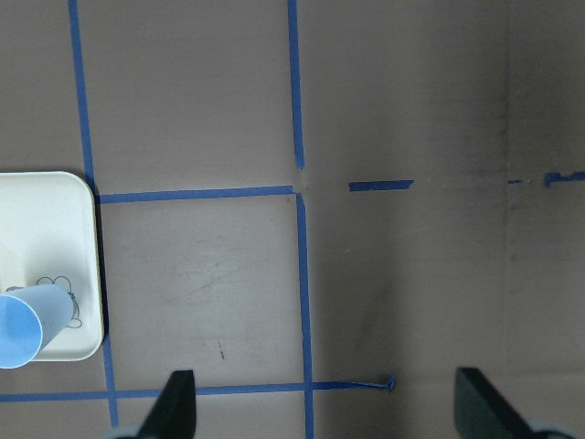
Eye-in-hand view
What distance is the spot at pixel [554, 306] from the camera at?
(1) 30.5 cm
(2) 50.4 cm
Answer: 2
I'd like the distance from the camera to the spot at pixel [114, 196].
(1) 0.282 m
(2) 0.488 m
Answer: 2
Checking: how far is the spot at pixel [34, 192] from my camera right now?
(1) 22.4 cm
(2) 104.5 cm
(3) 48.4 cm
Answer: 3
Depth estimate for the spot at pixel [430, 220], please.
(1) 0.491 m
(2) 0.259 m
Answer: 1
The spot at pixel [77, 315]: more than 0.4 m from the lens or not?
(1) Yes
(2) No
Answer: 1
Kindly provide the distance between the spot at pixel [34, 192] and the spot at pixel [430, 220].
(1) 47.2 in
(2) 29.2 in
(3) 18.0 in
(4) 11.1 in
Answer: 3
